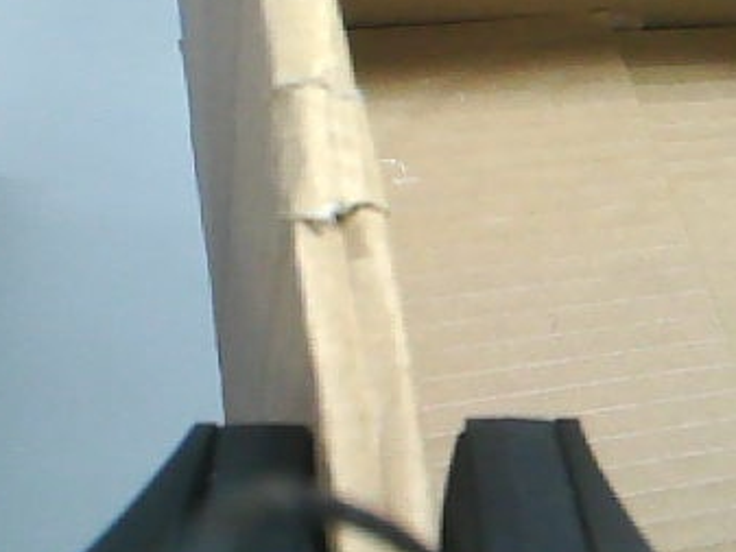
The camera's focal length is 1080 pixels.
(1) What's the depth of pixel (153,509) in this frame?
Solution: 9.4 cm.
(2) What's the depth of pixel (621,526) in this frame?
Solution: 9.3 cm.
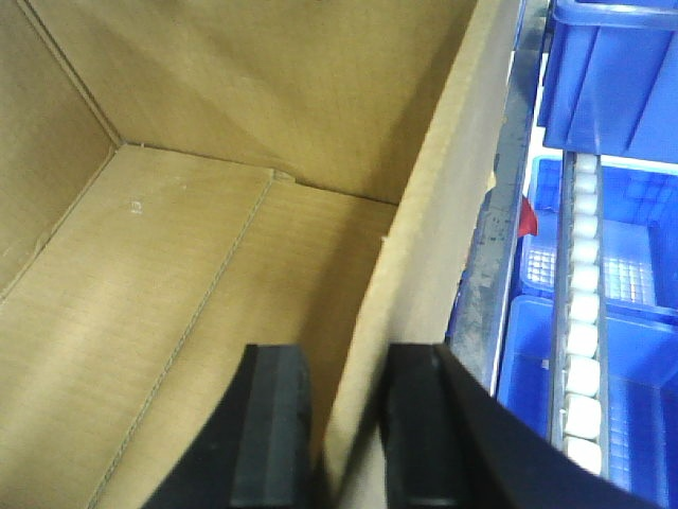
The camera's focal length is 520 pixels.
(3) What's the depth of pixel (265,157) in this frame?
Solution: 36.8 cm.
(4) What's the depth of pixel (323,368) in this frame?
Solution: 32.2 cm.
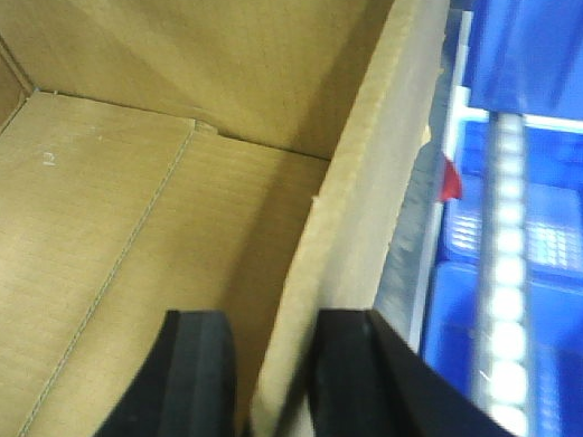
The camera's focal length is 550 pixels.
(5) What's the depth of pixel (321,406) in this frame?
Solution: 9.4 cm.
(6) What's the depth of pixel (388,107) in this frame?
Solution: 14.1 cm.
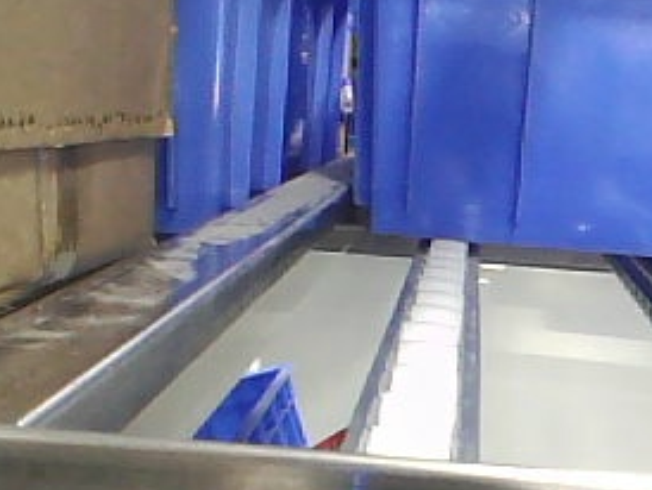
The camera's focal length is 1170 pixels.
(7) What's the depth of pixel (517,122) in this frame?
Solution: 73.1 cm.
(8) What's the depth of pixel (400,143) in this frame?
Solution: 73.2 cm.
